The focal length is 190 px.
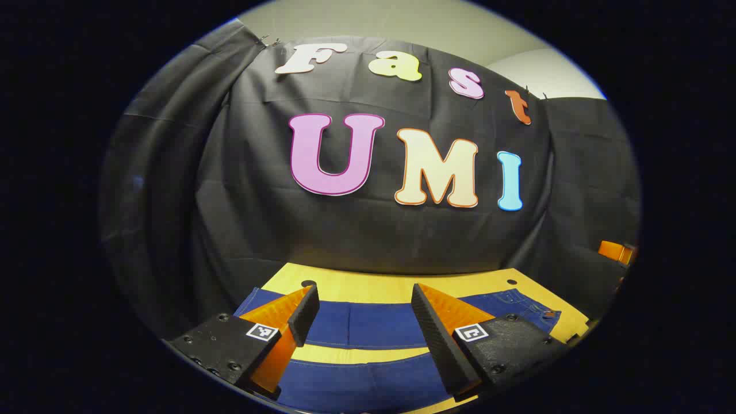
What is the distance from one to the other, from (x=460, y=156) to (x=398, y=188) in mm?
297

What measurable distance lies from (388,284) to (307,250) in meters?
0.333

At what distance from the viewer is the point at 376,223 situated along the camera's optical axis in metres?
0.656

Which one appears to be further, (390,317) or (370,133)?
(370,133)

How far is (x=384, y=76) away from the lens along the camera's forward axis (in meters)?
0.548

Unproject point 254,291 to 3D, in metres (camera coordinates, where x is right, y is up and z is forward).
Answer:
(-0.321, -0.264, 0.405)

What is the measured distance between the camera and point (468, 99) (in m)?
0.609

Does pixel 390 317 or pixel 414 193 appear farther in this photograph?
pixel 414 193

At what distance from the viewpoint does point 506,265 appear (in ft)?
2.290

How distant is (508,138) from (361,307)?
39.57 inches

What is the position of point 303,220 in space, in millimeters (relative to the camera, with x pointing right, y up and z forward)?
(-229, -41, 631)

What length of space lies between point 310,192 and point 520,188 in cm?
93.2

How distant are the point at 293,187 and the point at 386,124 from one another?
1.350ft

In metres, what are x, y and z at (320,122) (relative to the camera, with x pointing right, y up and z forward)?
(-0.161, 0.344, 0.555)

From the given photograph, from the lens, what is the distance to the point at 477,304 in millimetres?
466

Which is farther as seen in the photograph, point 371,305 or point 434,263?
point 434,263

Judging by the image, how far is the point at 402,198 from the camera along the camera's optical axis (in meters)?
0.631

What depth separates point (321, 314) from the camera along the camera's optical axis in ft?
1.311

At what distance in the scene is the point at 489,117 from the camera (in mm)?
619

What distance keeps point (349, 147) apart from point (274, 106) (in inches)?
13.95

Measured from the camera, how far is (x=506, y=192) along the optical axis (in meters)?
0.654
